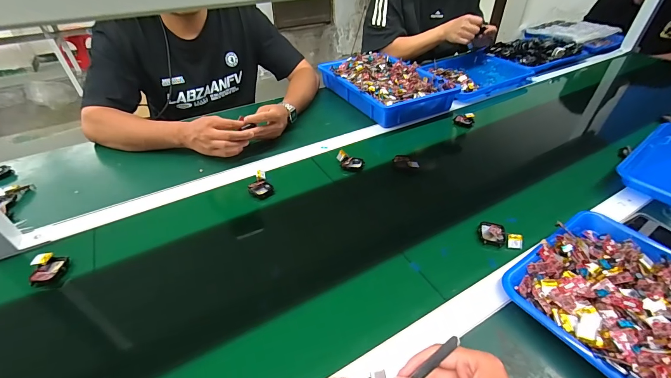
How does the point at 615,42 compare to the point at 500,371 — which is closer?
the point at 500,371

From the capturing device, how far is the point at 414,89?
817mm

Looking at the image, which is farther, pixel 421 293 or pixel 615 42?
pixel 615 42

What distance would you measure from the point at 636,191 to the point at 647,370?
0.37m

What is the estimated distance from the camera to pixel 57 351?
546 mm

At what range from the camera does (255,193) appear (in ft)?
1.89

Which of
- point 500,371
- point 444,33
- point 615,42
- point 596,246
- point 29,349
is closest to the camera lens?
point 500,371

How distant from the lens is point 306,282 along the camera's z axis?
2.172ft

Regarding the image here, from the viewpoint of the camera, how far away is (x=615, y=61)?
4.041 ft

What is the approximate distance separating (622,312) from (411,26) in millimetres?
1039

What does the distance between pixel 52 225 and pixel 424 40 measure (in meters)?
1.11

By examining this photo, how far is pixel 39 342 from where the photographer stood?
0.52m

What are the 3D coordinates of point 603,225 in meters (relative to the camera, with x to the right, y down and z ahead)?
(0.413, 0.056, 0.480)

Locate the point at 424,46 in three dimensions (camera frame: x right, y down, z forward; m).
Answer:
(0.308, -0.496, 1.081)

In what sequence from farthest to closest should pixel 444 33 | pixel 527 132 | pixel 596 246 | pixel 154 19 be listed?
pixel 527 132 → pixel 444 33 → pixel 154 19 → pixel 596 246

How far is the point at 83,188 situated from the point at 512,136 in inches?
79.40

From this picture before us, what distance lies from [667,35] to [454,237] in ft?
5.34

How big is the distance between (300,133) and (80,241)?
0.47m

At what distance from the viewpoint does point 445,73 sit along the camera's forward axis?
931 millimetres

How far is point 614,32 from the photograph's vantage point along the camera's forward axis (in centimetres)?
121.9

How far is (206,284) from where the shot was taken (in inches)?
32.23

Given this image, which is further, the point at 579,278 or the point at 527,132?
the point at 527,132

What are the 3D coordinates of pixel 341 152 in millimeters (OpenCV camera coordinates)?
(13, -77, 654)
